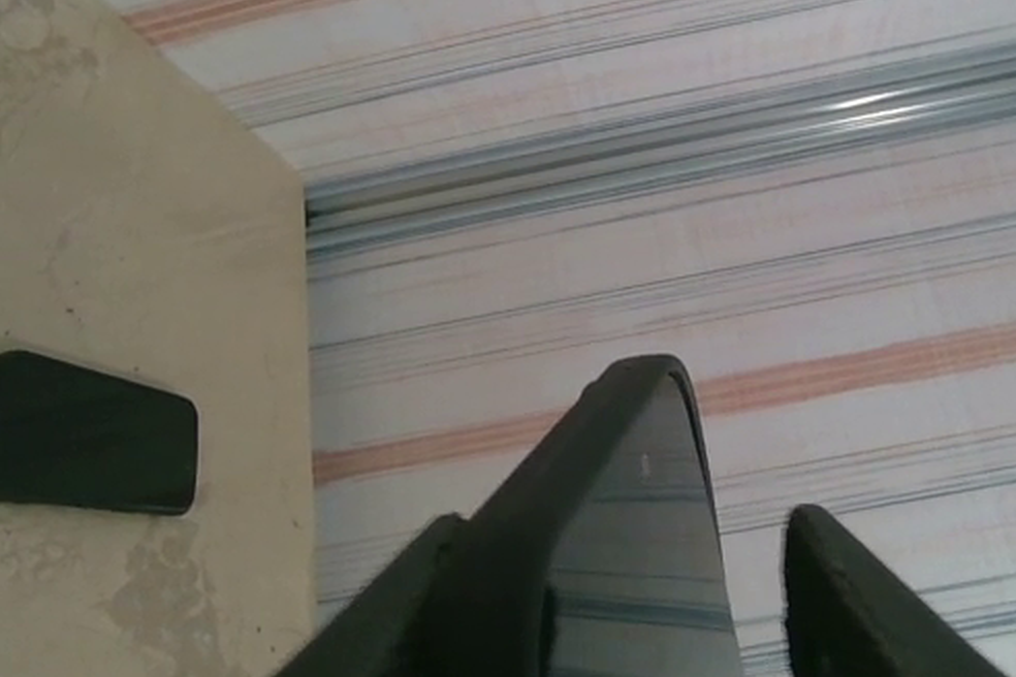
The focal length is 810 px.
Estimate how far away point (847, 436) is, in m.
0.722
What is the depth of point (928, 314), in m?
0.747
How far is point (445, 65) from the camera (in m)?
0.664
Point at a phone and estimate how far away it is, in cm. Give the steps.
Position in the image: (71, 436)
Edge pixels: (81, 505), (92, 372)
Size in the image = √((92 - 81)² + (505 - 372)²) = 133 px
Real size ≈ 7.2 cm
Depth = focal length × real size / size in the image = 810 × 7.2 / 133 = 43.8 cm
